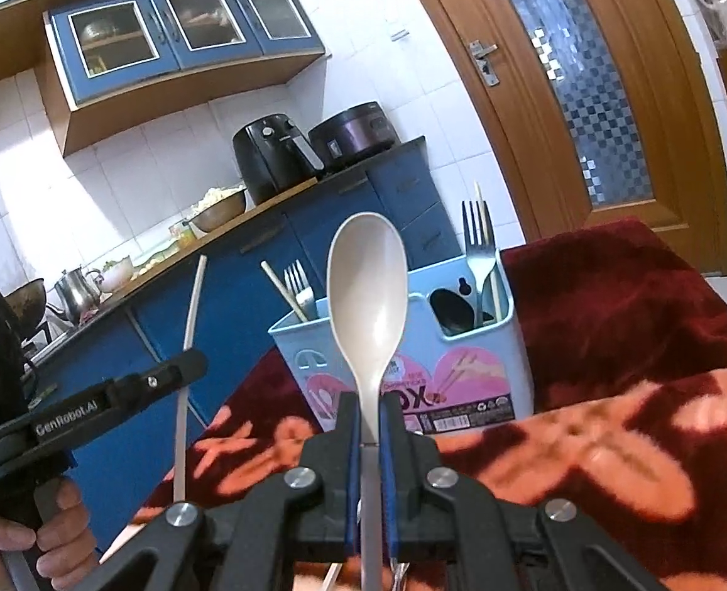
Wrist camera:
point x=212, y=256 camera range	798 mm.
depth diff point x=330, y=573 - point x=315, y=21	-1179 mm.
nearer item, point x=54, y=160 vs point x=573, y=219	Point x=54, y=160.
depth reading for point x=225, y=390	785 mm.
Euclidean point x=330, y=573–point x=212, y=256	730 mm.
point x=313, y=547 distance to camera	64 mm.
